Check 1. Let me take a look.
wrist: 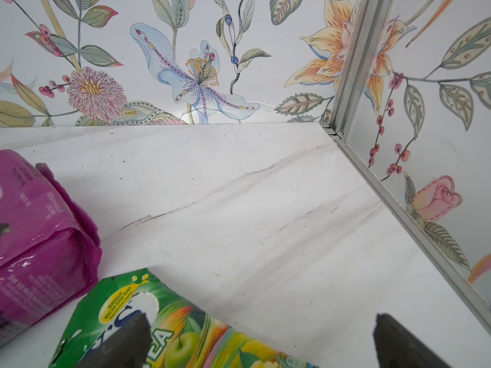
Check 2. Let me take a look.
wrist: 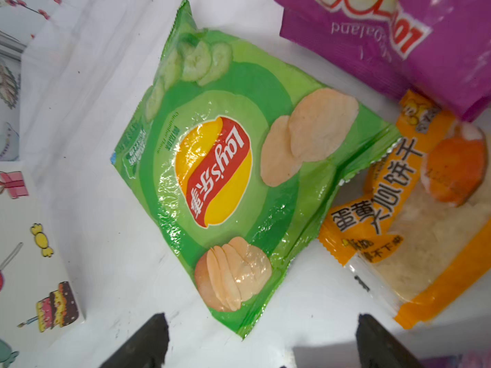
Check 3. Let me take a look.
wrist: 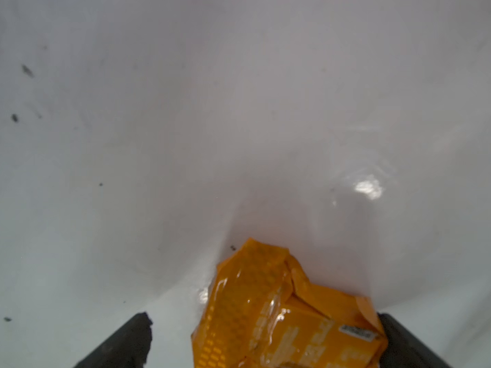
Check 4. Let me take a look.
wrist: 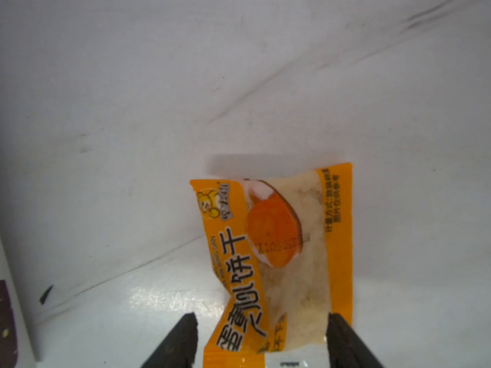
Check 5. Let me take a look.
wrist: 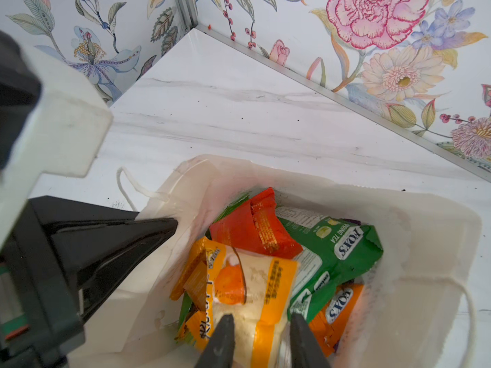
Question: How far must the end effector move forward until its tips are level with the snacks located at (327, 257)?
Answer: 4.1 inches

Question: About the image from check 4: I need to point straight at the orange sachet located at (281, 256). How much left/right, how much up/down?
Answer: 0.4 inches to the right and 0.7 inches up

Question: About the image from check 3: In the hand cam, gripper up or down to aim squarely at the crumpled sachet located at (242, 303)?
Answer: up

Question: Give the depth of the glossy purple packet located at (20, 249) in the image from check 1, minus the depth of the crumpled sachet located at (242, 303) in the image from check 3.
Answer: 2.3 inches

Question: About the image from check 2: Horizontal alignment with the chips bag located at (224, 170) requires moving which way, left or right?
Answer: left

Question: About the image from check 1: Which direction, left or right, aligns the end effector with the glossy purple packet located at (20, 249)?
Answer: left

